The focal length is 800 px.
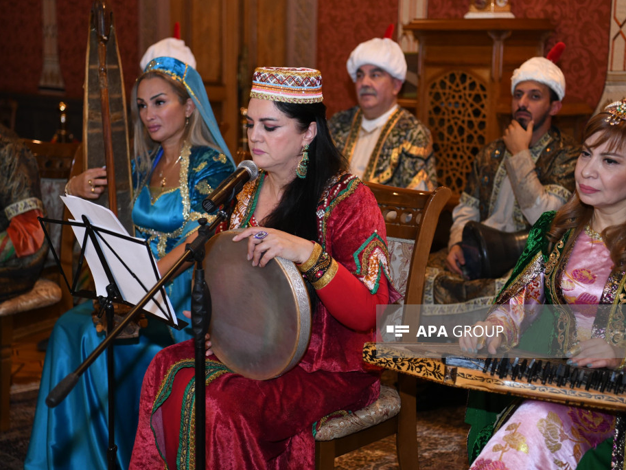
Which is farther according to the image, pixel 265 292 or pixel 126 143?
pixel 126 143

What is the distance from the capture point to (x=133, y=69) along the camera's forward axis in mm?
8337

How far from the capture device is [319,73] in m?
2.44

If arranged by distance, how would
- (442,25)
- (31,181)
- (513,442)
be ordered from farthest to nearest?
1. (442,25)
2. (31,181)
3. (513,442)

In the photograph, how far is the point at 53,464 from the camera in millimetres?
2838

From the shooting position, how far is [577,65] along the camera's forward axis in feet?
16.5

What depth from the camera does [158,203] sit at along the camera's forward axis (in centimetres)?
311

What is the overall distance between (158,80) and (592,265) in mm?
1754

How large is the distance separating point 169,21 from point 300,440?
20.7ft

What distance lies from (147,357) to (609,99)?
333 cm

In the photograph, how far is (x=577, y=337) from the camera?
7.55 ft

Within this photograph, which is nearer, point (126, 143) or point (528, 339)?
point (528, 339)

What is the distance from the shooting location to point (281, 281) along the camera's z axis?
2.10 meters

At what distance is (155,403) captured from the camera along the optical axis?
238 cm

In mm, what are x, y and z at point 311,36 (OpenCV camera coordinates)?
(-9, -1640, 6637)

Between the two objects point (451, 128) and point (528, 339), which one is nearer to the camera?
point (528, 339)

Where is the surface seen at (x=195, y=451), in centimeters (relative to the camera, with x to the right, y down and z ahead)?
(-28, 52, 190)

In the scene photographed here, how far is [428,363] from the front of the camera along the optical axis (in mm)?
1863

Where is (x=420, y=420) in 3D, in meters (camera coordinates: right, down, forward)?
(0.50, 0.86, 3.72)

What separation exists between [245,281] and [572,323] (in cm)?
94

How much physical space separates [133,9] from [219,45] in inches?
52.4

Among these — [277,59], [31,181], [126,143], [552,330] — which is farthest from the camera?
[277,59]

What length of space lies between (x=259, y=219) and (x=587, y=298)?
1.00 m
